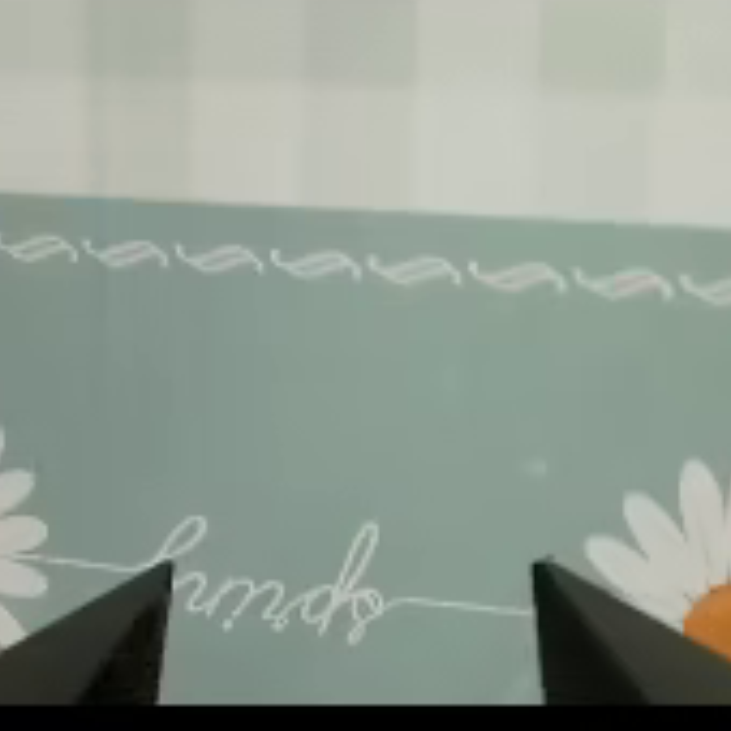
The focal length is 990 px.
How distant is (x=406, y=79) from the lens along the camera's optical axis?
1.108 ft

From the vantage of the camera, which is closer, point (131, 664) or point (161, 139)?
point (131, 664)

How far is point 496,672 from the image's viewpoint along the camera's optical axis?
356 millimetres

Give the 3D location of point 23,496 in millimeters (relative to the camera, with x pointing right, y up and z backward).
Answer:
(-135, -52, -385)

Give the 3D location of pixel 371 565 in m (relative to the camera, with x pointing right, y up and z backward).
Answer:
(0.002, -0.074, -0.363)

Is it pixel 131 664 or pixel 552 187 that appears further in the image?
pixel 552 187

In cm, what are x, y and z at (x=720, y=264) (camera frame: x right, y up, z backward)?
(11.8, 3.4, -33.2)

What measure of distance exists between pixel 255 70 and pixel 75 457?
162mm

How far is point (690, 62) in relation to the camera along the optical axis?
32.3cm

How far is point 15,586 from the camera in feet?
1.287

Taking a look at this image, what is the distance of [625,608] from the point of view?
0.554ft

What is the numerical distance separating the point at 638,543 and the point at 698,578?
2.4 centimetres

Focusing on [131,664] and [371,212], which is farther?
[371,212]

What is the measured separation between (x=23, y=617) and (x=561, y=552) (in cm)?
21.6

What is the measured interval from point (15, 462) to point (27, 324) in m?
0.055

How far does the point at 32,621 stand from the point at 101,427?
0.280 ft

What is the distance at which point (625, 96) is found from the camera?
0.327 meters

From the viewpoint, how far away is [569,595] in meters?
0.175

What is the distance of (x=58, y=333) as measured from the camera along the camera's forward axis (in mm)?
375

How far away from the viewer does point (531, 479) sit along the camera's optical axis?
350 millimetres

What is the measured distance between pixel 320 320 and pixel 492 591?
11.6cm
